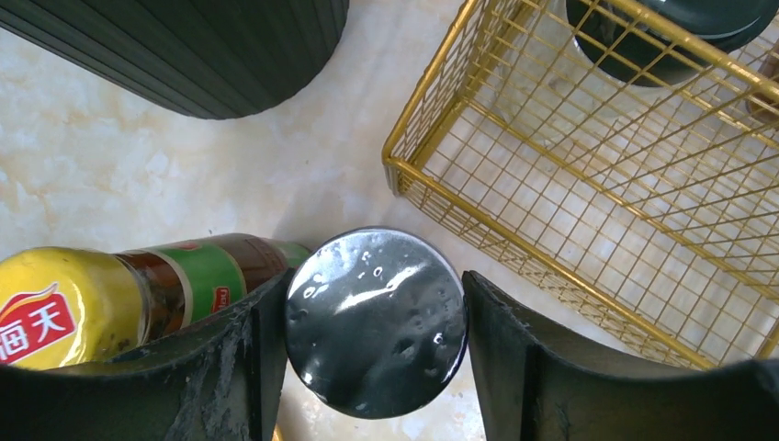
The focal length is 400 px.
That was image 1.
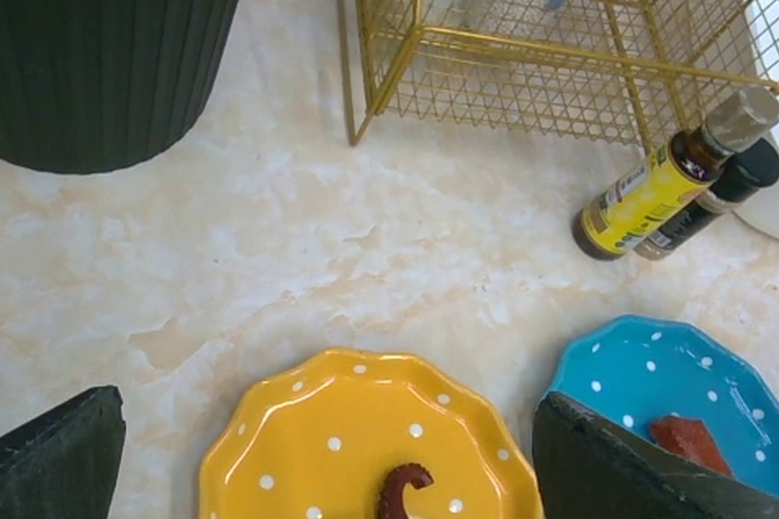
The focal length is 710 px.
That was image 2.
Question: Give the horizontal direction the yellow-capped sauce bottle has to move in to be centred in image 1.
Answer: right

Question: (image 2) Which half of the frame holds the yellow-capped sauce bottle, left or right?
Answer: right

